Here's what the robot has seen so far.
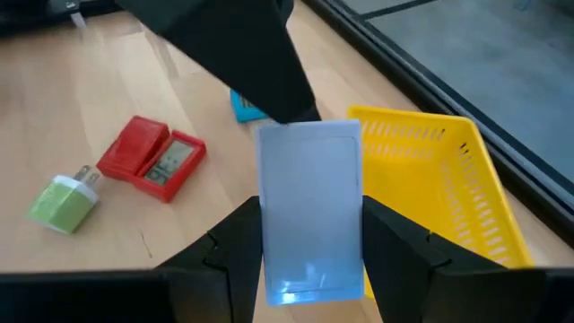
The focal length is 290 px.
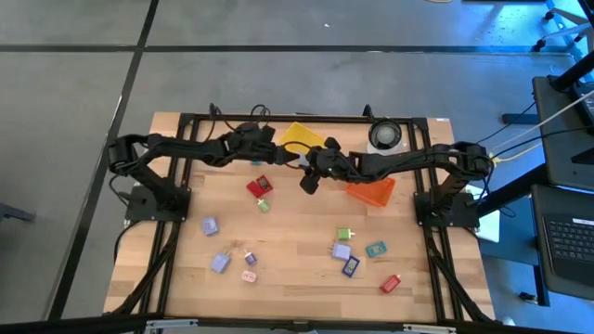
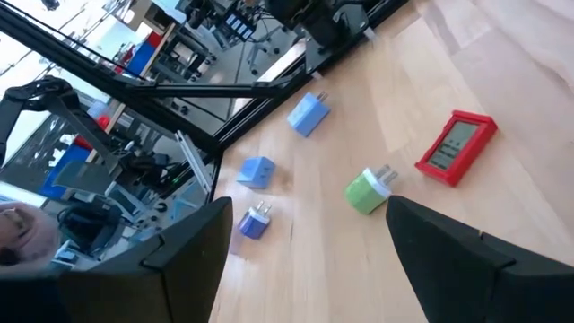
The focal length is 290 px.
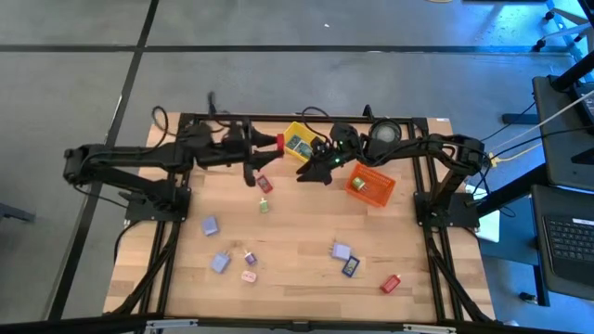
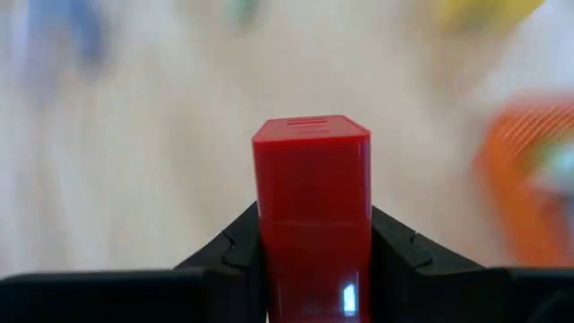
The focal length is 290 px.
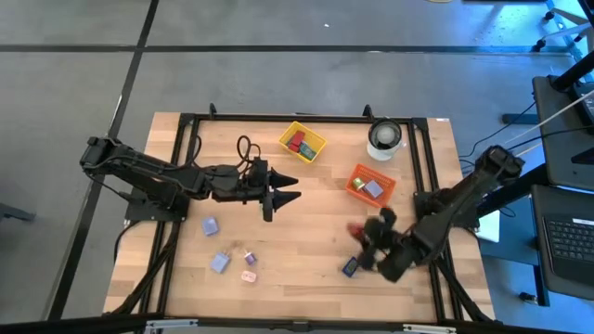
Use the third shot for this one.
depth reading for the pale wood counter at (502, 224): 20.1cm.
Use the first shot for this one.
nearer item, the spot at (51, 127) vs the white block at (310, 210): The white block at (310, 210).
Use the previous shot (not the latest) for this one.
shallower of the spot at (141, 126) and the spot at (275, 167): The spot at (275, 167).
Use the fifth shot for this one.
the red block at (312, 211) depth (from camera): 6.7cm.
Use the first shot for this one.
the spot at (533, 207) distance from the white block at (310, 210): 28.6cm.
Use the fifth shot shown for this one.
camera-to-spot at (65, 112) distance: 29.5cm.
